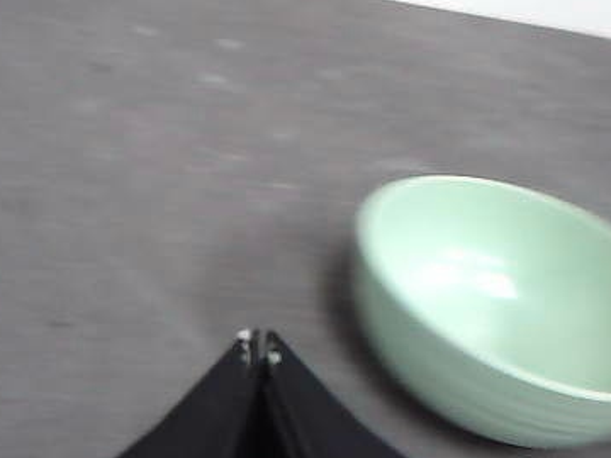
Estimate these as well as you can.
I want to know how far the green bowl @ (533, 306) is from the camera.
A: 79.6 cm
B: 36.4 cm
B

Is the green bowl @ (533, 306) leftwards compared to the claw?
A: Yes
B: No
B

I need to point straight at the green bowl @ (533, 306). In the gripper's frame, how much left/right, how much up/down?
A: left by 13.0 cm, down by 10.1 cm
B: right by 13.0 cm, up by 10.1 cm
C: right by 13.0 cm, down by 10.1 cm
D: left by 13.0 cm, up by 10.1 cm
C

